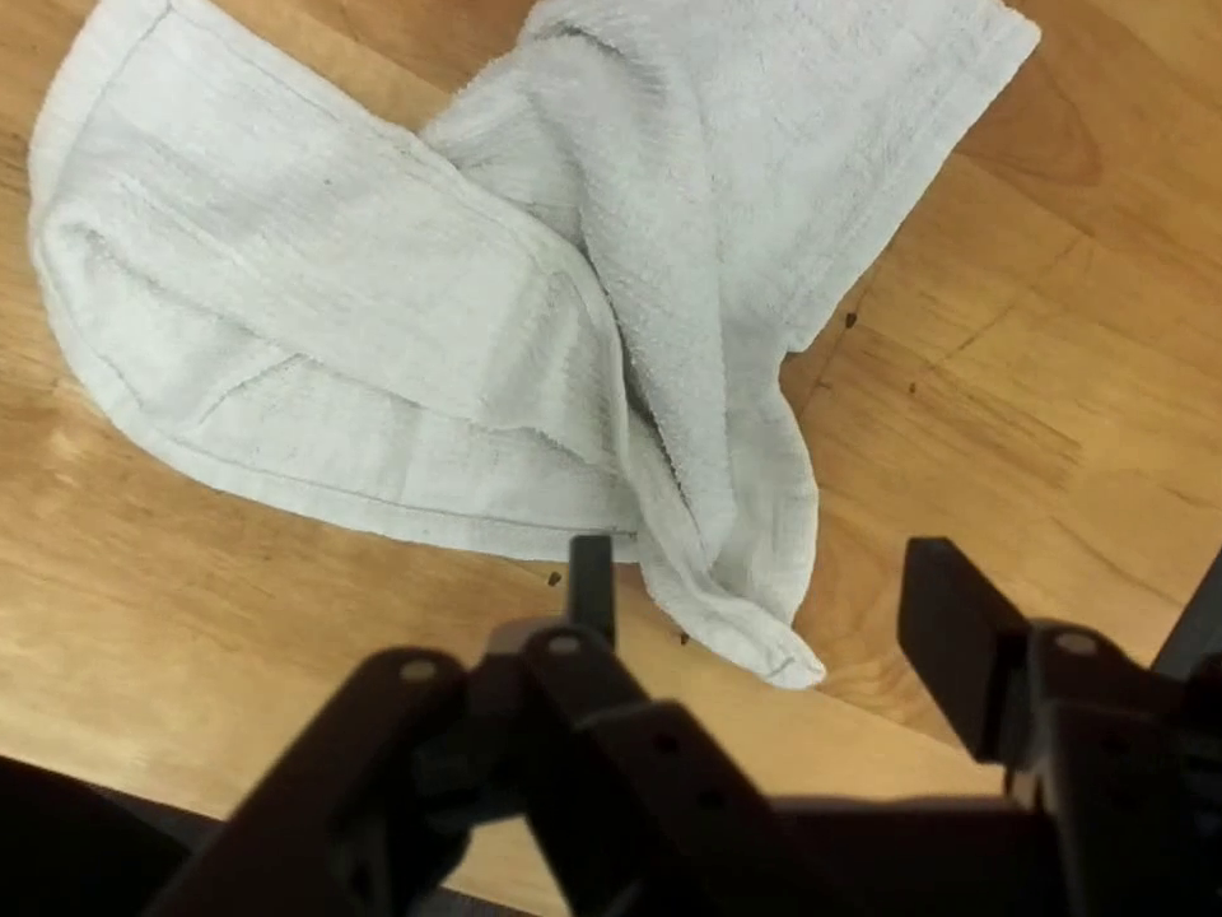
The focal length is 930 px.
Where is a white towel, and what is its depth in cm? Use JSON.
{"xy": [439, 335], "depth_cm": 33.8}
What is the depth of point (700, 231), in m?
0.320
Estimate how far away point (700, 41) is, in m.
0.349
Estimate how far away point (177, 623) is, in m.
0.362
